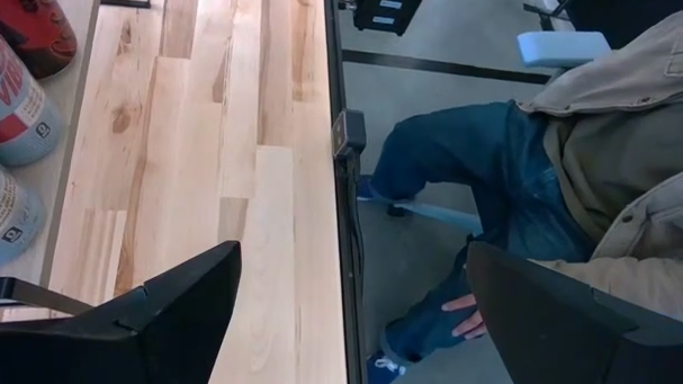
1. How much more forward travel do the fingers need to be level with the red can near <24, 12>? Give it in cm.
14.6 cm
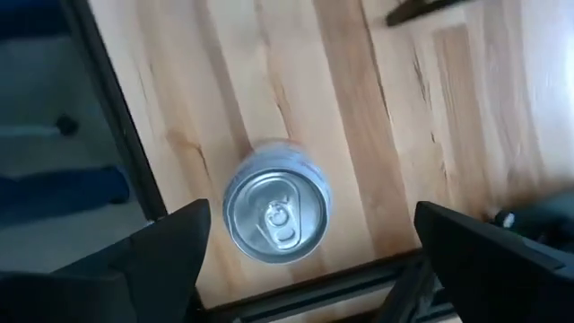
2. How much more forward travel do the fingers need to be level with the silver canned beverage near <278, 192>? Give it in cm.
4.2 cm
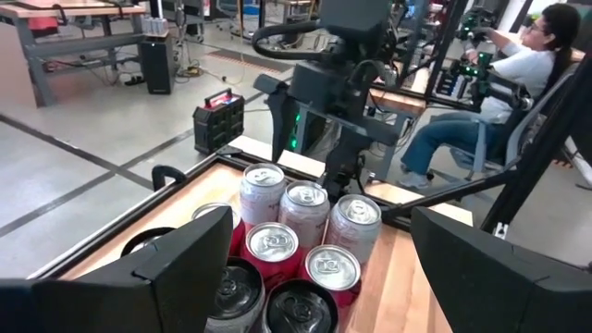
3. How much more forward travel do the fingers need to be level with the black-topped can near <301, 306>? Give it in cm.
7.5 cm
